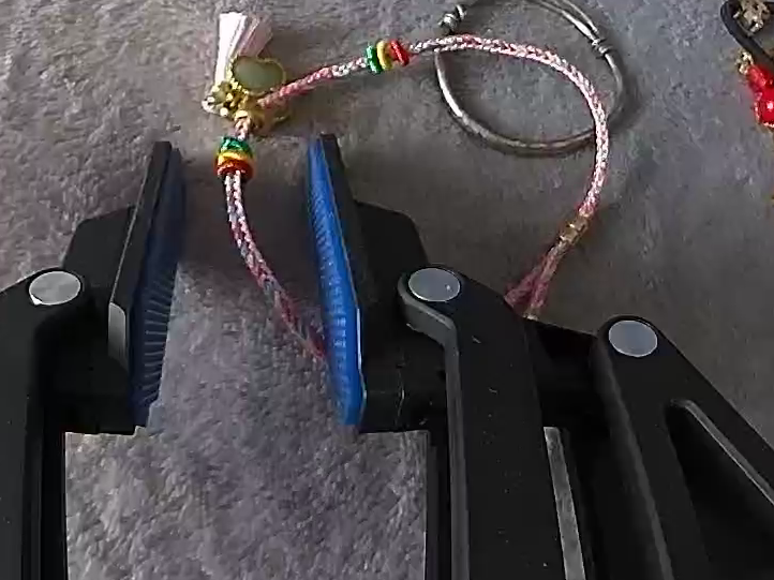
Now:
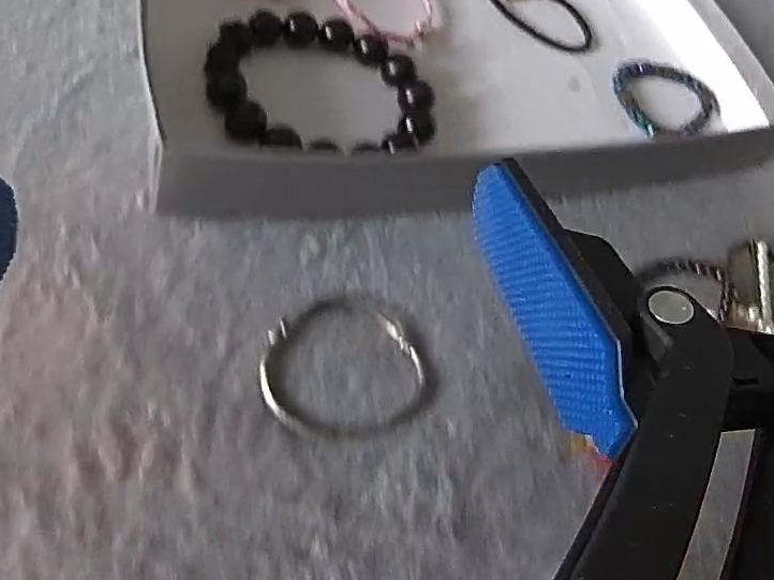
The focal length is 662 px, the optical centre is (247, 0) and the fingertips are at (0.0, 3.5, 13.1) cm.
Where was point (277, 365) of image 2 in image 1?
[454, 60]
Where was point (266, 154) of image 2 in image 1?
out of view
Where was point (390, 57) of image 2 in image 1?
out of view
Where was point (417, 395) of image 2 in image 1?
[617, 106]
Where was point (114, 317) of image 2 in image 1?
out of view
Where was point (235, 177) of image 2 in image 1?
out of view
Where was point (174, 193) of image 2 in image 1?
out of view
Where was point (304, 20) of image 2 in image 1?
out of view
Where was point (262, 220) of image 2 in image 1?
out of view
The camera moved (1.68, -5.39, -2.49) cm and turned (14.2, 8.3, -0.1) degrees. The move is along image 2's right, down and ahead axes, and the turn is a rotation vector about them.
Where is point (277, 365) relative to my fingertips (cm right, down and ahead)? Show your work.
In image 1: (454, 60)
Lens distortion: too large to triangulate
Depth by eye ≈ 16.3 cm
Right of the camera ≈ 0.8 cm
Down from the camera ≈ 10.1 cm
Offset = (right, down, depth) - fingertips = (0.8, 10.1, 16.3) - (0.0, 3.5, 13.1) = (0.8, 6.6, 3.2) cm
Between the fingers? no
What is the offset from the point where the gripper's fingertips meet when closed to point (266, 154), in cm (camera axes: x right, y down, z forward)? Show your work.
In image 1: out of view, so can't triangulate
Depth by eye ≈ 17.4 cm
Right of the camera = (x - centre x) · depth / focal length = (266 - 247) · 17.4 / 662 = 0.5 cm
Down from the camera = (y - centre y) · depth / focal length = (154 - 0) · 17.4 / 662 = 4.0 cm
Offset = (right, down, depth) - fingertips = (0.5, 4.0, 17.4) - (0.0, 3.5, 13.1) = (0.5, 0.5, 4.3) cm
Between the fingers? no
